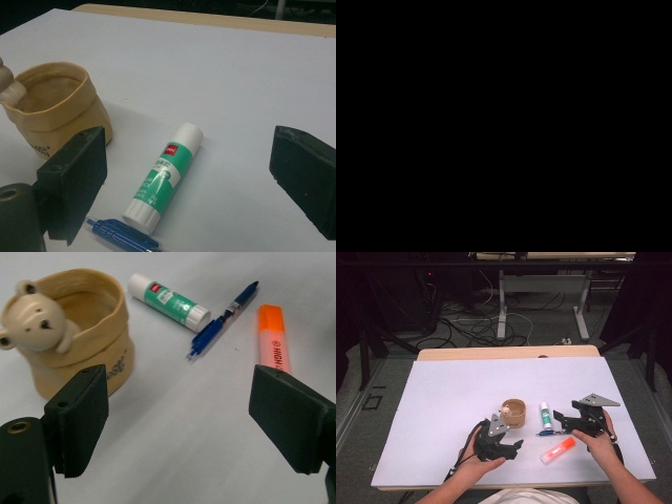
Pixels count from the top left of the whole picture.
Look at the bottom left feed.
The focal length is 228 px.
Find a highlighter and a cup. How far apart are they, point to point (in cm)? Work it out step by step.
Highlighter: pixel (273, 339), depth: about 21.6 cm
Cup: pixel (75, 343), depth: about 13.0 cm
Offset across the image: about 15.6 cm
Depth offset = 21.6 - 13.0 = 8.6 cm
Straight-line distance = sqrt(offset across the image^2 + depth offset^2) = sqrt(15.6^2 + 8.6^2) = 17.8 cm
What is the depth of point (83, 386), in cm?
8.4
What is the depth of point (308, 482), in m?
0.16
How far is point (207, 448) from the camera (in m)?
0.17
